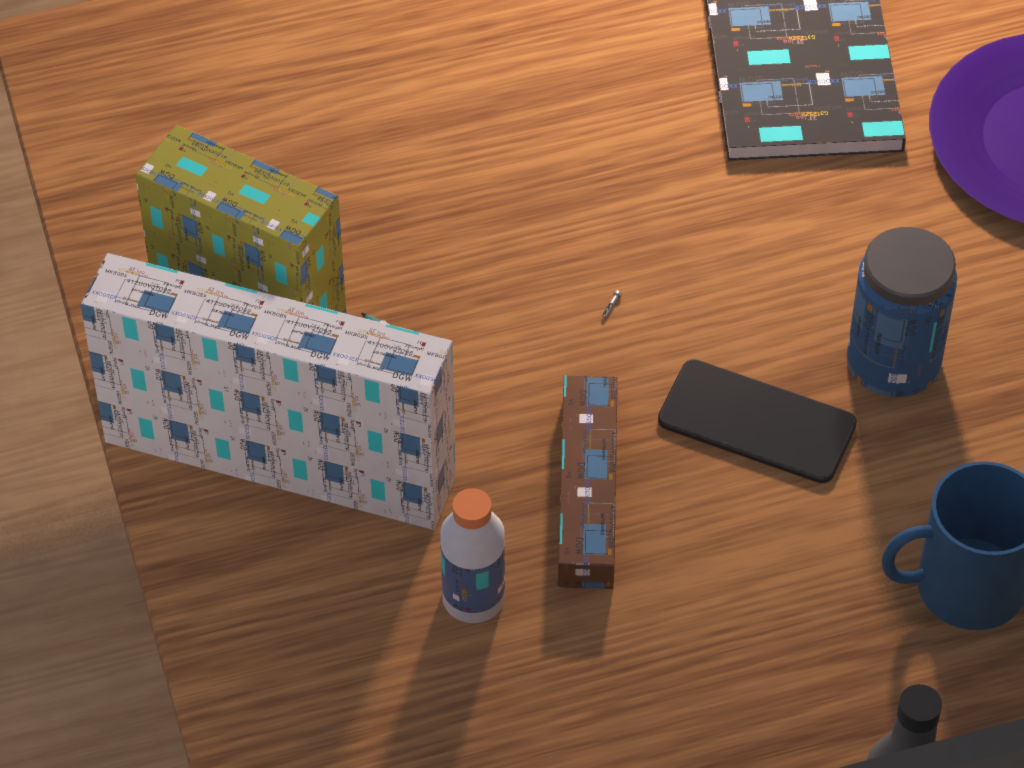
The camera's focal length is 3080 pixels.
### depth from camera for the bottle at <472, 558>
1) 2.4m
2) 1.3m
1

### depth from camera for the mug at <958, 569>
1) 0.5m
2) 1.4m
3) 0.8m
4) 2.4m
4

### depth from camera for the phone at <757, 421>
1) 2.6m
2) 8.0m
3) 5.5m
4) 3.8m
1

